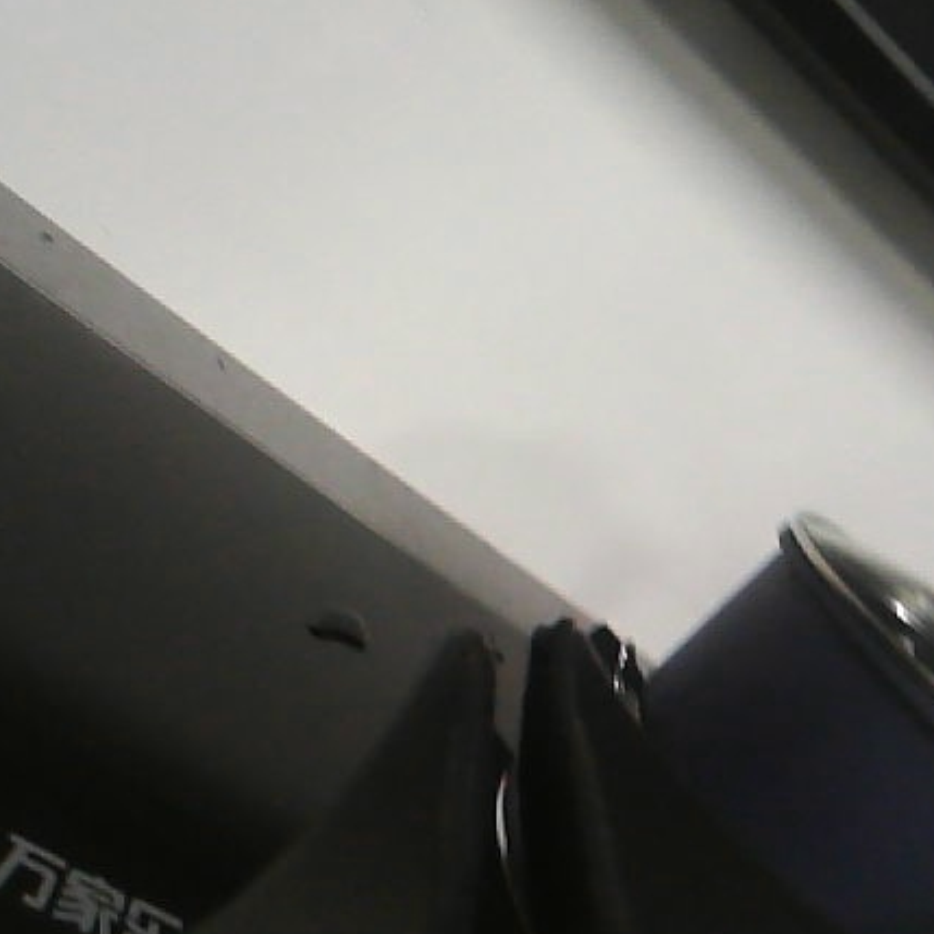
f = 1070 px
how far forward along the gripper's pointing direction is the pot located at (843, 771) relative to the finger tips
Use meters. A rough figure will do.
The pot located at (843, 771) is 0.15 meters ahead.

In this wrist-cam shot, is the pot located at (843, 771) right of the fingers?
Yes.

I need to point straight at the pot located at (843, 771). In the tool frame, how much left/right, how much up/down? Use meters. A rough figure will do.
Shift 0.09 meters right and 0.13 meters down.

